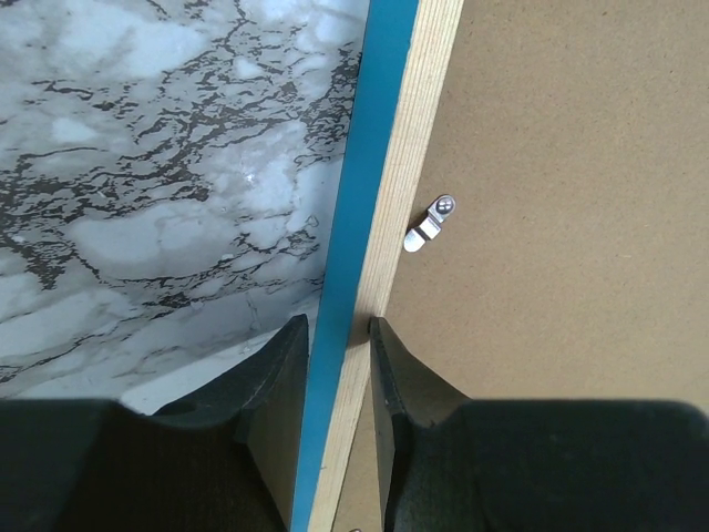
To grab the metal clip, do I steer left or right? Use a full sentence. In the photo, the metal clip is found to the right of the gripper.
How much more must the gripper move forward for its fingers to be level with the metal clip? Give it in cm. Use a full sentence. The approach depth from the fingertips to the metal clip is about 4.2 centimetres.
